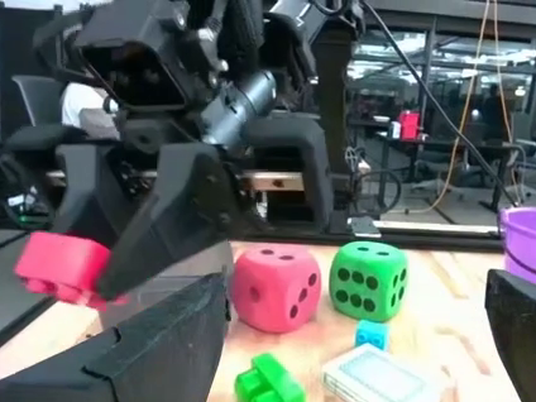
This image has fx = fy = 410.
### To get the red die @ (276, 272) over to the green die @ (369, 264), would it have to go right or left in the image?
right

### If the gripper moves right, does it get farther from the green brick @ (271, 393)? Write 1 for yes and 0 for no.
1

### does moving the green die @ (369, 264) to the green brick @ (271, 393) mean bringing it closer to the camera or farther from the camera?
closer

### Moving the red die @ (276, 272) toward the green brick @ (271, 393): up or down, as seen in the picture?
down

